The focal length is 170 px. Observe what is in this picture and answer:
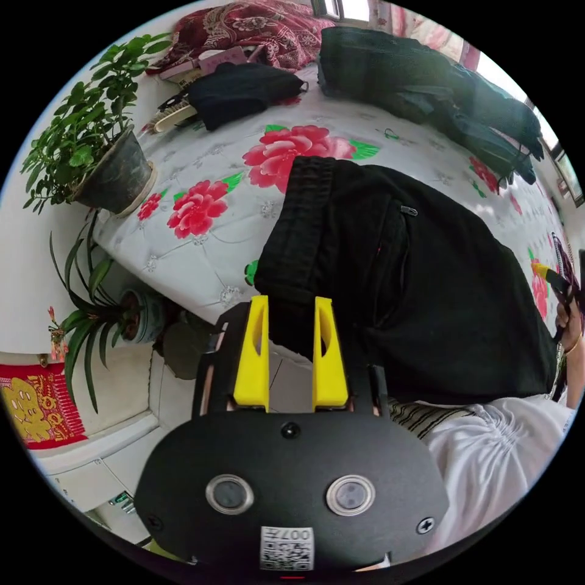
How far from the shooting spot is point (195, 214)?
0.25m

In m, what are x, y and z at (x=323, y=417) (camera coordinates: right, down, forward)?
(0.010, 0.041, 0.050)

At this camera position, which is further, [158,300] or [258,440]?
[158,300]

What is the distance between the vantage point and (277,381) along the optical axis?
40.62 inches

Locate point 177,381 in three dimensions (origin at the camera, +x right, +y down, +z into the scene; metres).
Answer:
(-0.966, 0.698, 1.123)

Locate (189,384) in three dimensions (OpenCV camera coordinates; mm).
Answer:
(-831, 695, 1100)

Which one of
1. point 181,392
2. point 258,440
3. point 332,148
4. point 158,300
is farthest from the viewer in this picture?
point 181,392

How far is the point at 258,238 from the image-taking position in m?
0.23

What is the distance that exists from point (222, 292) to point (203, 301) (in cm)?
3.7

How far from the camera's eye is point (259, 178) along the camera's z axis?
0.25m

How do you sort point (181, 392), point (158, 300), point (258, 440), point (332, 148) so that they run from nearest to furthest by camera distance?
point (258, 440), point (332, 148), point (158, 300), point (181, 392)

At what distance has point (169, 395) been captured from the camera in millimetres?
1123

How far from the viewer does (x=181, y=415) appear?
107.8cm

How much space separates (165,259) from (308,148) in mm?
327

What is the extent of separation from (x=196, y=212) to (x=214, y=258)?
111 mm

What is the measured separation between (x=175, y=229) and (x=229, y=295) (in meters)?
0.18

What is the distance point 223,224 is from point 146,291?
68.5 cm

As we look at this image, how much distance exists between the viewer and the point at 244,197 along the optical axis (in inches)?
9.72

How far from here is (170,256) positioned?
0.25m

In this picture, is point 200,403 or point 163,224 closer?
point 200,403

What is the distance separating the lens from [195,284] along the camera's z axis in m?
0.23

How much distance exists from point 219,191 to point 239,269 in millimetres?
165

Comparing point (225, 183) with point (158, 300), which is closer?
point (225, 183)
